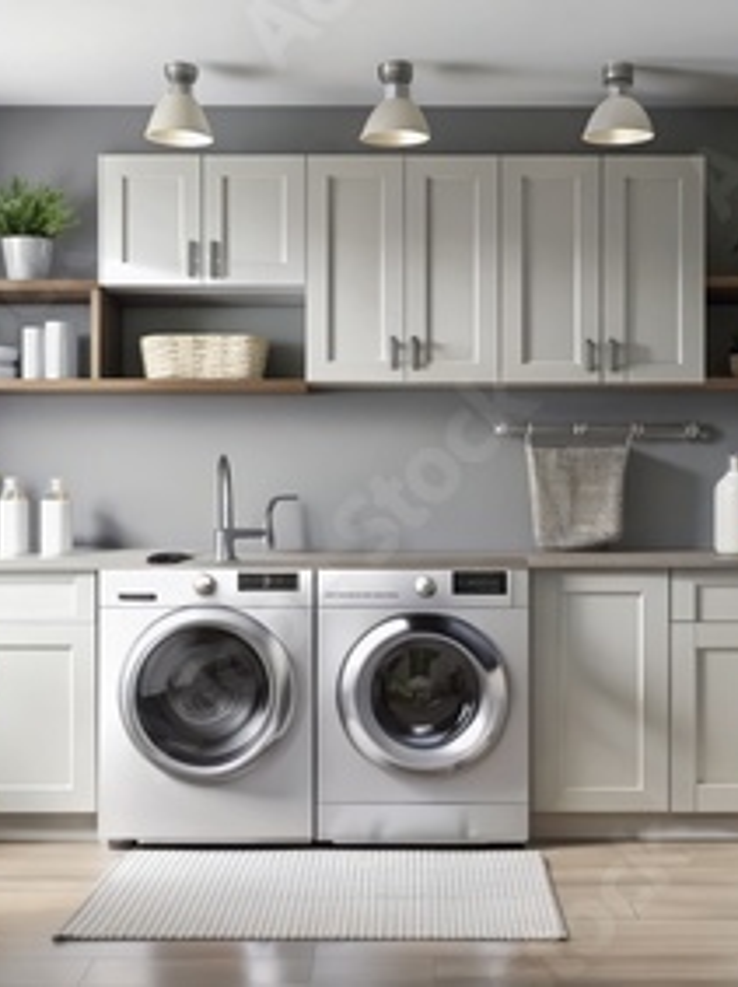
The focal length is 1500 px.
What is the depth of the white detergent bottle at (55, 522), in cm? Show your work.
Edge pixels: (55, 477), (55, 557)
Actual span: about 25.0 cm
Span in pixels = 557 - 477 = 80 px
Distance from the camera = focal length * actual span / span in pixels = 1500 * 25.0 / 80 = 468.8 cm
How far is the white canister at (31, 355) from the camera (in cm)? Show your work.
Edge pixels: (32, 324), (32, 380)
Actual span: about 17.7 cm
Span in pixels = 380 - 324 = 56 px
Distance from the camera = focal length * actual span / span in pixels = 1500 * 17.7 / 56 = 474.1 cm
